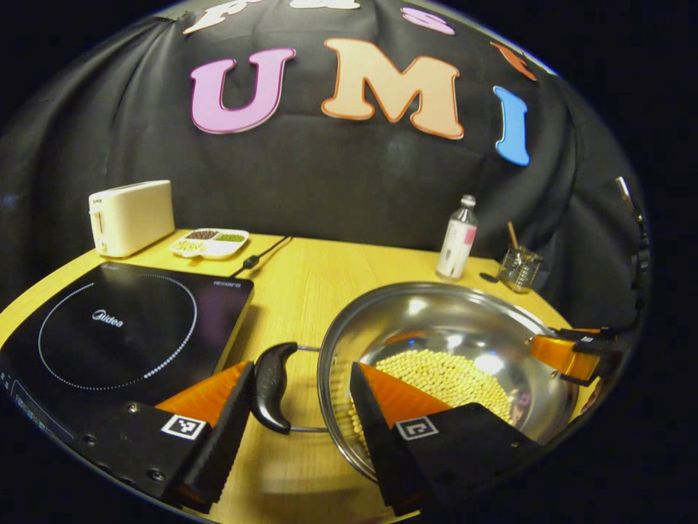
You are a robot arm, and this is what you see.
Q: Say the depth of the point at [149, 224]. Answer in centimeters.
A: 37.5 cm
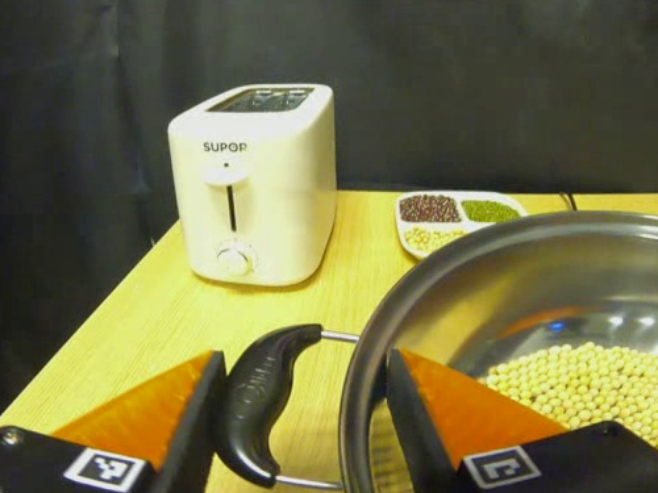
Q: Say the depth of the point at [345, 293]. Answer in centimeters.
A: 36.0 cm
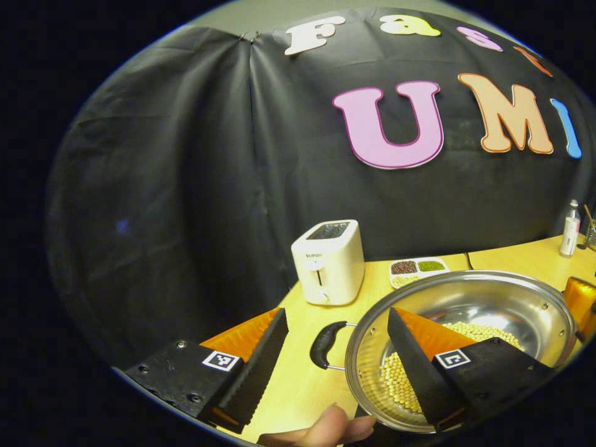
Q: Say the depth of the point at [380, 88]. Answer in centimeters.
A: 41.4 cm
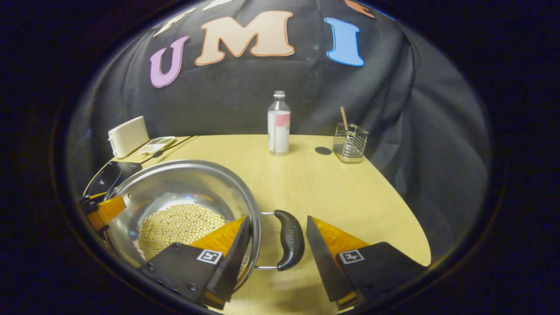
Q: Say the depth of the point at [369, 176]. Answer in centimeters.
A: 31.4 cm
